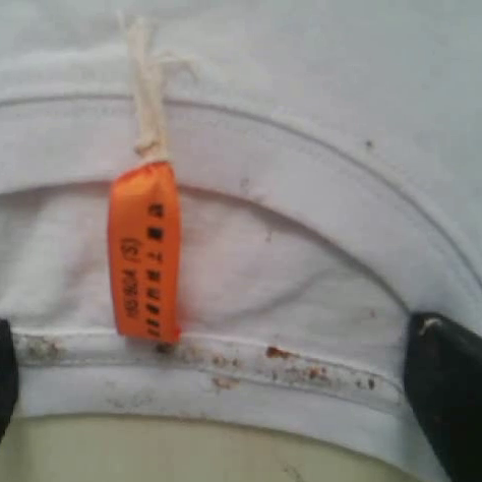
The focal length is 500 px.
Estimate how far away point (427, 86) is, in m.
0.110
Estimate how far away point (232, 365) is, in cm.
12.9
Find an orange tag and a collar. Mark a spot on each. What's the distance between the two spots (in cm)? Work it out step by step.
Orange tag: pixel (148, 253), depth ≈ 10.8 cm
Collar: pixel (308, 163), depth ≈ 11.4 cm
Difference in the image plane ≈ 4.1 cm
Depth difference = 11.4 - 10.8 = 0.6 cm
Total distance = sqrt(difference in the image plane^2 + depth difference^2) = sqrt(4.1^2 + 0.6^2) = 4.1 cm
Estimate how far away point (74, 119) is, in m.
0.110
